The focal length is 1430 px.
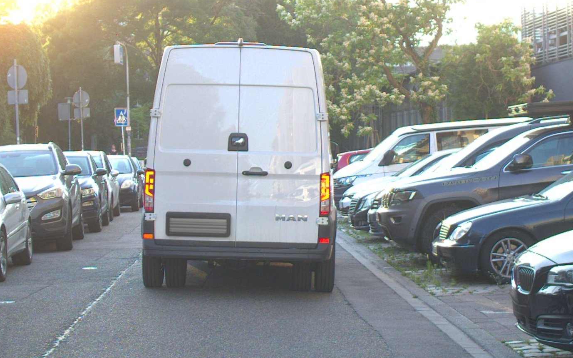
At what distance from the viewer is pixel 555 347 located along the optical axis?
9461 millimetres

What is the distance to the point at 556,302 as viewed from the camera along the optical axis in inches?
367

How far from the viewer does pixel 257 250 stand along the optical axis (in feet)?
45.9

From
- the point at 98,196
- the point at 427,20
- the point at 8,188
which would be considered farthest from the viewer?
the point at 427,20

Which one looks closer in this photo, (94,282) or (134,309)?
(134,309)

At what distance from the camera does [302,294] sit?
15099mm

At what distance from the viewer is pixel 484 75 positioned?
73391 mm

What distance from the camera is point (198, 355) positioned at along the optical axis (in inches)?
410

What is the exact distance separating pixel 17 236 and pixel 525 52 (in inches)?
2347

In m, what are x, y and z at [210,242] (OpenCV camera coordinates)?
(-0.75, 0.62, 14.02)

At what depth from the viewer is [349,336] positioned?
1157cm

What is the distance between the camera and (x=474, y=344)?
11.5 metres

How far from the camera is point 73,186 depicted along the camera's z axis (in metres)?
21.8

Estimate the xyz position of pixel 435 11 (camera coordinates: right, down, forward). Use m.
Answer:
(6.38, -7.08, 61.00)

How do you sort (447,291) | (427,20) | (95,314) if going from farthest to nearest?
1. (427,20)
2. (447,291)
3. (95,314)

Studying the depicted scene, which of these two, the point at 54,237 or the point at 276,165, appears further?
the point at 54,237

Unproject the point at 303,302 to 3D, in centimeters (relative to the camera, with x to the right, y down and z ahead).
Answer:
(17, 123, 1423)

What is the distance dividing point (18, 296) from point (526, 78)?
5169 centimetres

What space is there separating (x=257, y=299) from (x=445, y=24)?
4733 cm

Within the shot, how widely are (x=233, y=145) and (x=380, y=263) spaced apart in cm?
632

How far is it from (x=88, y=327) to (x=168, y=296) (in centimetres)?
261

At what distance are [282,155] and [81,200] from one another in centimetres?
845

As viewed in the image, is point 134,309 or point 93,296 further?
point 93,296
